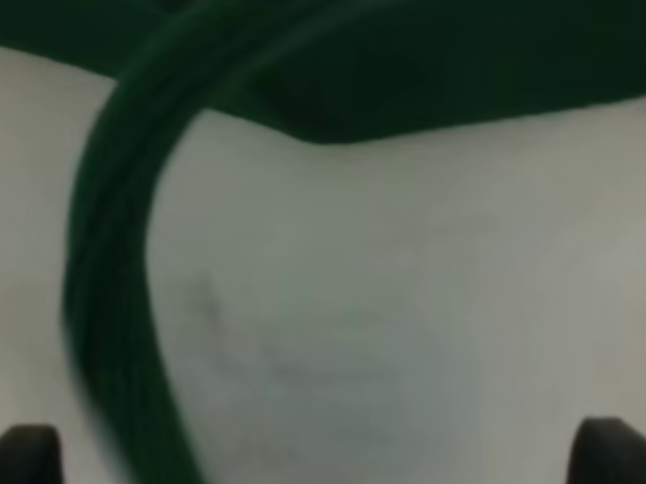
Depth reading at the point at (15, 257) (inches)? 10.1 inches
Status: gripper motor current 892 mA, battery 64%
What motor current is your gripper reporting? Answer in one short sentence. My gripper motor current is 892 mA.
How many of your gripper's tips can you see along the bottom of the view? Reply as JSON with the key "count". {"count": 2}
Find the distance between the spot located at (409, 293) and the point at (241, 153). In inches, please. 2.2 inches
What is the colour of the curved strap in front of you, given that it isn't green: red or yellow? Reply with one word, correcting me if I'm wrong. Green
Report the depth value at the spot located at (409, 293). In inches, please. 10.2 inches
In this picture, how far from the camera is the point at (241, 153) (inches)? 9.9 inches
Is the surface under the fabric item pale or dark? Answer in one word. Pale
